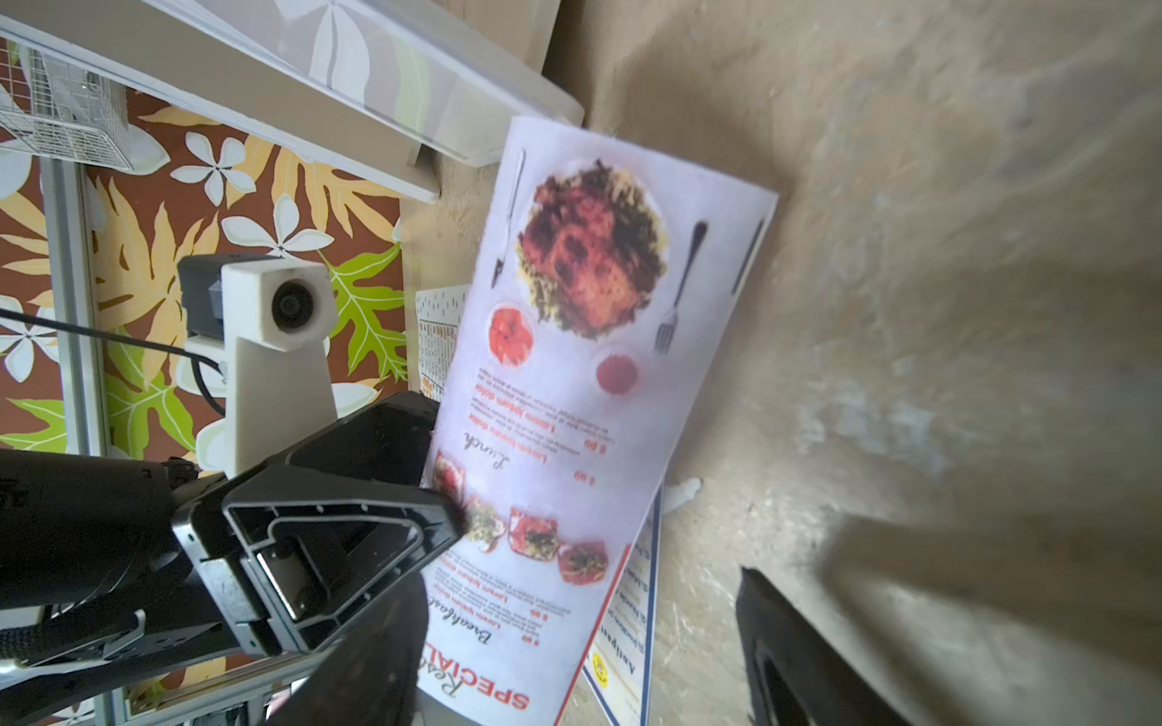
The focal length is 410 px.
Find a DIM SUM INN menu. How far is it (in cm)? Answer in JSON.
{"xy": [623, 235], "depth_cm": 10.6}
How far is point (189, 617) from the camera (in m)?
0.21
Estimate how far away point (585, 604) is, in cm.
13.6
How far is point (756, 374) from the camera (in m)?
0.11
